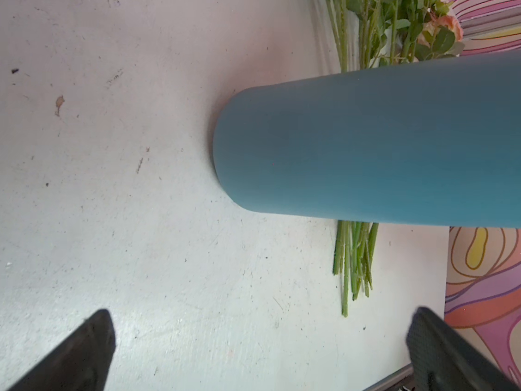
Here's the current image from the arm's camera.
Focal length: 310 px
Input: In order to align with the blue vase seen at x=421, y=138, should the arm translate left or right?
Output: Right.
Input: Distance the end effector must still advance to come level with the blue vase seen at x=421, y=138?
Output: 2.5 in.
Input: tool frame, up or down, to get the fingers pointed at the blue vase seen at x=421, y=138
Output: Up.
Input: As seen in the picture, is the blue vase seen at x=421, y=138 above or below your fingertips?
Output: Above.
